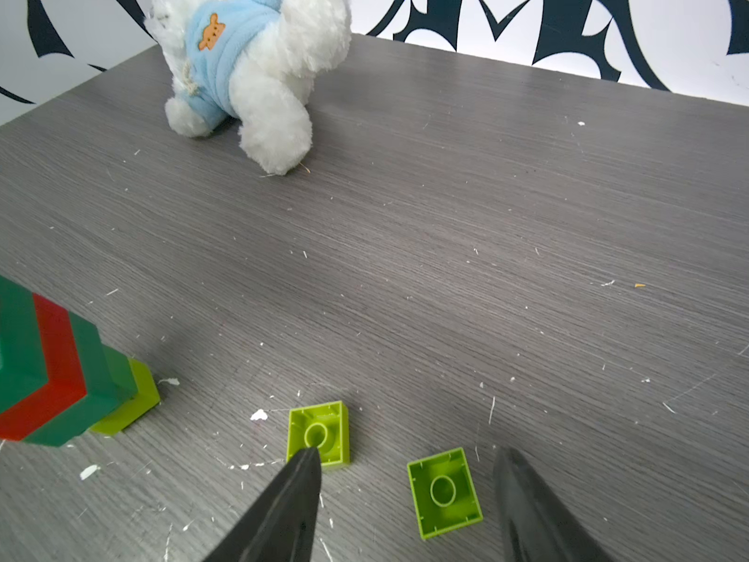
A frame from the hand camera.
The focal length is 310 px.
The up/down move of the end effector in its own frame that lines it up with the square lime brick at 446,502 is 7.7 centimeters down.
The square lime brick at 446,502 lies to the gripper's right.
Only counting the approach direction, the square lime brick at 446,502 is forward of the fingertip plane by 3.5 centimeters.
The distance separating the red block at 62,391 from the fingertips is 18.1 centimeters.
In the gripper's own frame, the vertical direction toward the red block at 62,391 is down.
